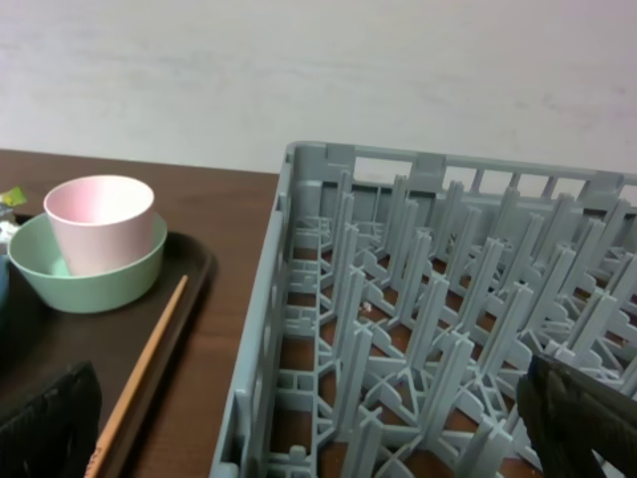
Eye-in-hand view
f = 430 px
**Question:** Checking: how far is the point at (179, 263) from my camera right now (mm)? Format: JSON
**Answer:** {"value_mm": 397}

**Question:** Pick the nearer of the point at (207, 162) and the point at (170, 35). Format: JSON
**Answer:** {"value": "point at (170, 35)"}

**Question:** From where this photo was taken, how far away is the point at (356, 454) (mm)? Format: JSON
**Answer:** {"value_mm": 223}

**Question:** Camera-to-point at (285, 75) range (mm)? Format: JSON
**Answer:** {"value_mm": 541}

